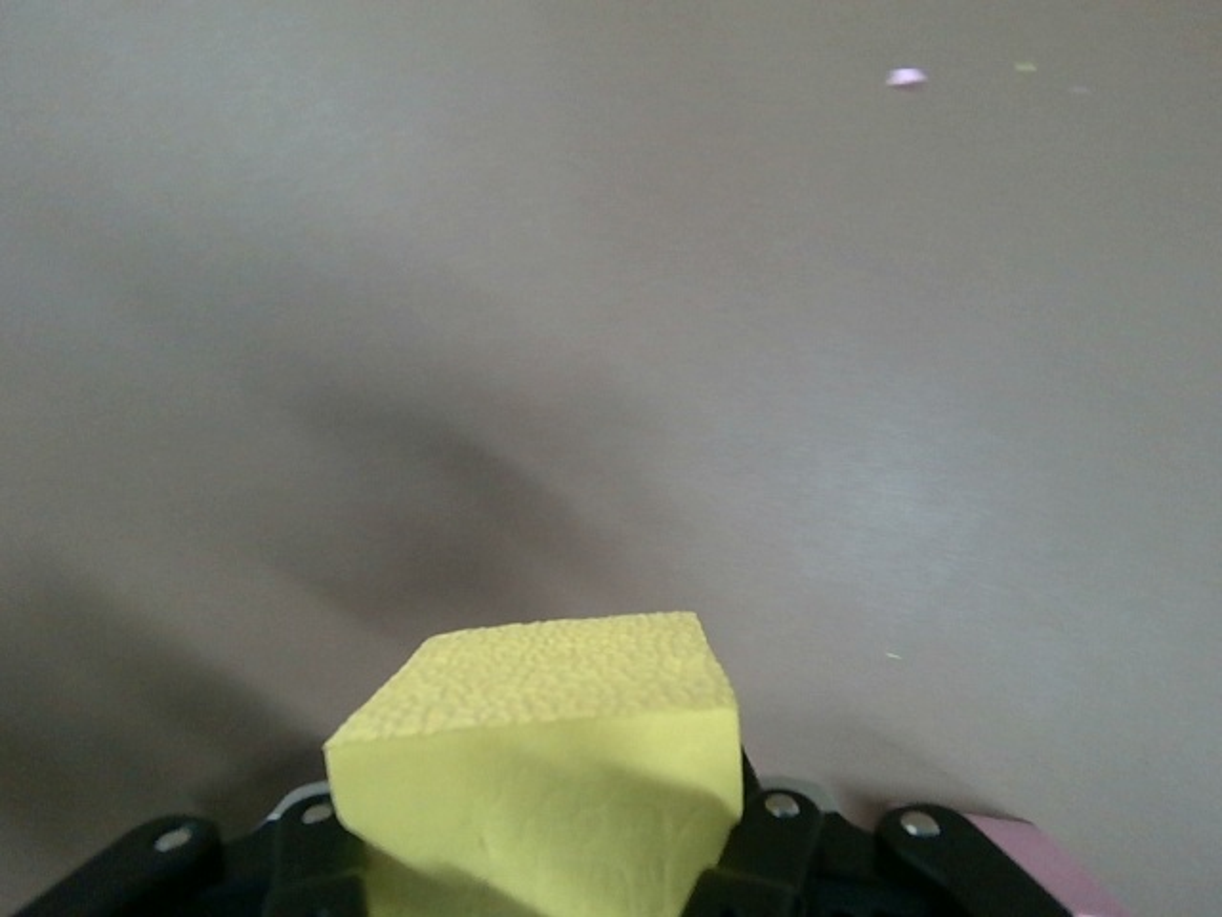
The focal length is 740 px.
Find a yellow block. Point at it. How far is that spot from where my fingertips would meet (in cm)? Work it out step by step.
Where the fingertips would meet: at (566, 730), depth ≈ 16.4 cm
Yellow block: at (545, 768), depth ≈ 10.0 cm
Forward = object depth − fingertip depth = 10.0 − 16.4 = -6.4 cm
Right of the fingertips ≈ 0.1 cm
Down from the fingertips ≈ -1.8 cm
Distance = √(forward² + right² + down²) = √((-6.4)² + 0.1² + (-1.8)²) = 6.6 cm
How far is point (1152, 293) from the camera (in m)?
0.287
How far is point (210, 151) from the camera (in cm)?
30.4
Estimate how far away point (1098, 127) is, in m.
0.286
